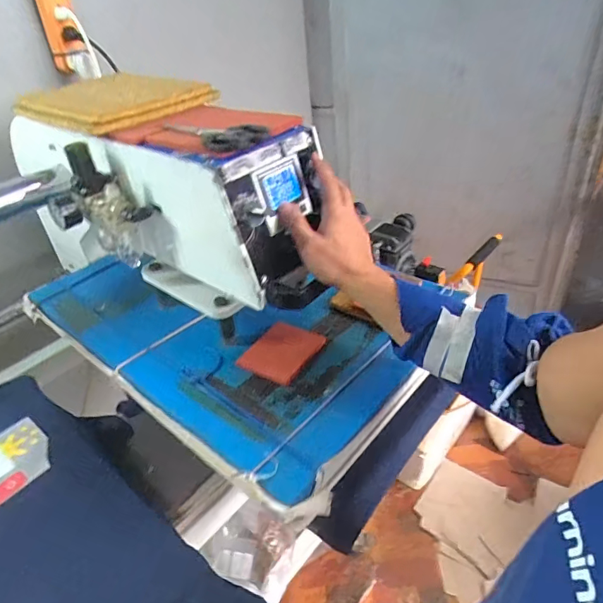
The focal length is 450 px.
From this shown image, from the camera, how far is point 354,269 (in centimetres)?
48.8

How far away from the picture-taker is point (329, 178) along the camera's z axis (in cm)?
51.0

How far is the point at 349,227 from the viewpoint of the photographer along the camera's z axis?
51.6cm

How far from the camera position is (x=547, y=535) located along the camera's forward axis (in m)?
0.272

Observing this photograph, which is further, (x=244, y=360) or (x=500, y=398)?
(x=244, y=360)

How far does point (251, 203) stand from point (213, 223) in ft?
0.172

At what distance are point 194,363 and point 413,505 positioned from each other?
3.864 feet

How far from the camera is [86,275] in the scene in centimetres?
78.7

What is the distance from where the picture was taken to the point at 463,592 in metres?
1.269

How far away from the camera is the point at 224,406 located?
0.530m

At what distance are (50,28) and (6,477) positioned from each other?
82.8 centimetres

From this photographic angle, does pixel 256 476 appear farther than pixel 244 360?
No

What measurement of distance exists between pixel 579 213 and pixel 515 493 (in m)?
0.959

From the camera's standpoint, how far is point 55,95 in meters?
0.671

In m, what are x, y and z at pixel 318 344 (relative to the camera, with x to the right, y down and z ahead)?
(0.023, 0.056, 0.595)

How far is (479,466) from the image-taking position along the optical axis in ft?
5.221

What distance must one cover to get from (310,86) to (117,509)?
4.977ft

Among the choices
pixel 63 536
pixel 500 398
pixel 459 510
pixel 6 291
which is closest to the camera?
pixel 500 398

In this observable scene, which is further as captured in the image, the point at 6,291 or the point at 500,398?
the point at 6,291

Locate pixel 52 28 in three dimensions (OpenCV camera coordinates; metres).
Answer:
(-0.490, -0.536, 0.889)

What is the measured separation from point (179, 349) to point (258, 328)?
111 millimetres

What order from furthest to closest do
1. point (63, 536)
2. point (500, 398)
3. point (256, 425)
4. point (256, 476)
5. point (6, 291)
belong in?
point (6, 291), point (63, 536), point (256, 425), point (256, 476), point (500, 398)

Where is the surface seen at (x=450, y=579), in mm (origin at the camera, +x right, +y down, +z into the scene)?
(426, 796, 1296)
